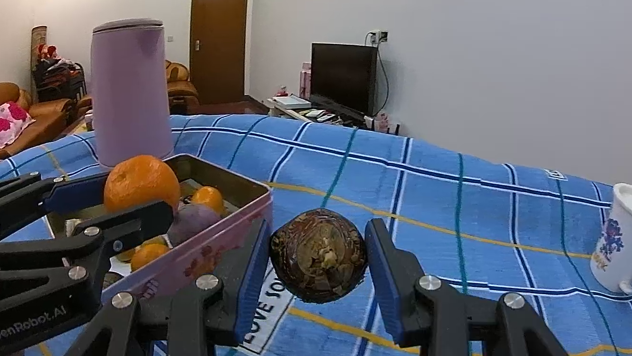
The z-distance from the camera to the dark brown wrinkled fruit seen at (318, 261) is 10.3 cm.
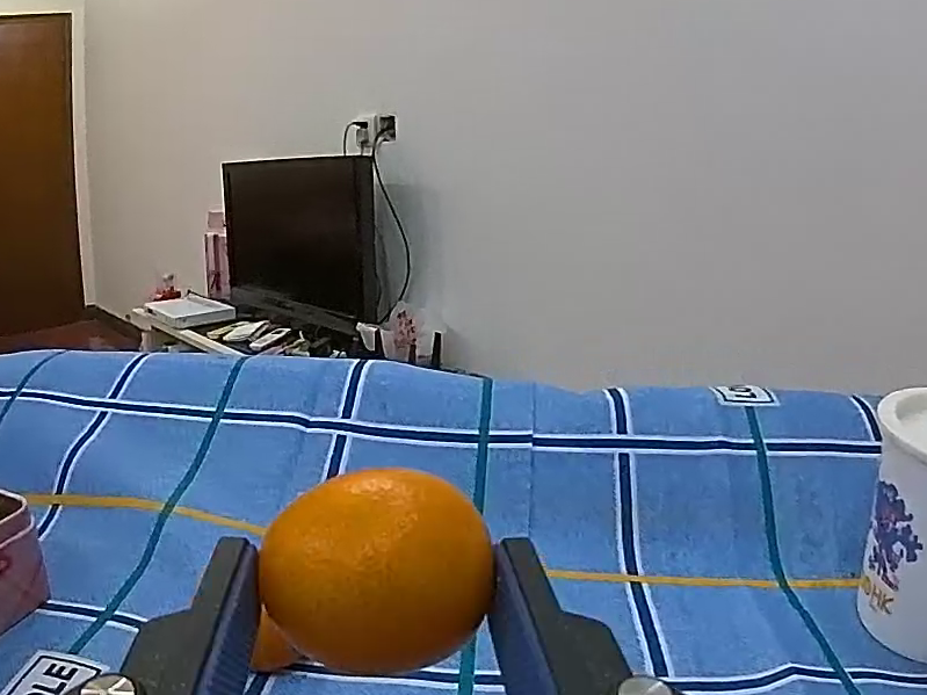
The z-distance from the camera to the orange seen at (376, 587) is 10.4 cm.
